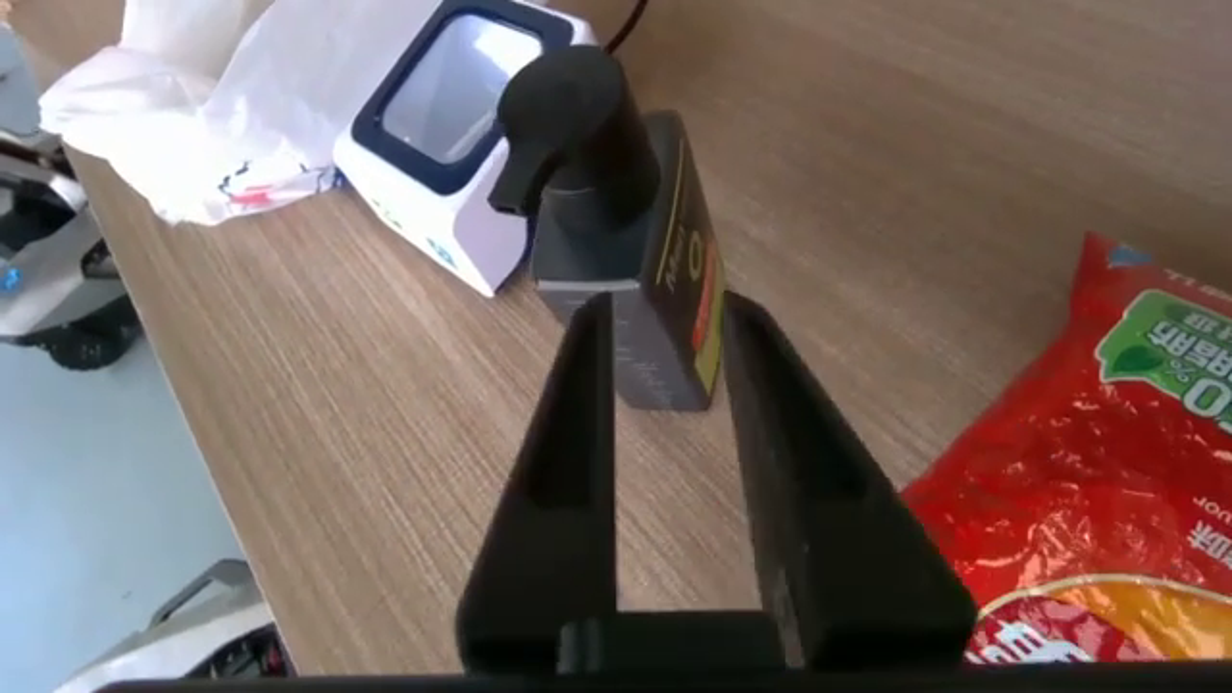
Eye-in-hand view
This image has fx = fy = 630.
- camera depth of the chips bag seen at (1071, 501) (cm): 14.6
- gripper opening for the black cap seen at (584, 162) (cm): 3.4
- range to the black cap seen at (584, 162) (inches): 5.5
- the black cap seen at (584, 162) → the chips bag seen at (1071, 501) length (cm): 13.7
